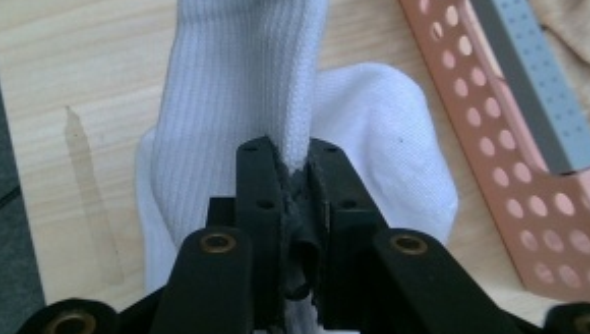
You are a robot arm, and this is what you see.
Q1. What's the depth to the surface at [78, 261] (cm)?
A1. I'd say 20.0 centimetres.

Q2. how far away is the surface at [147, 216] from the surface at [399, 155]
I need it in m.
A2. About 0.116 metres apart.

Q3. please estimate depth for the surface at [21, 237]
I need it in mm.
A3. The depth is 771 millimetres.

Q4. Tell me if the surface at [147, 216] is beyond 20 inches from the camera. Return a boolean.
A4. false

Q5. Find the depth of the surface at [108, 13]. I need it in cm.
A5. Roughly 22.1 centimetres.

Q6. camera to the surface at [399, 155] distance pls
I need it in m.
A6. Its depth is about 0.174 metres.

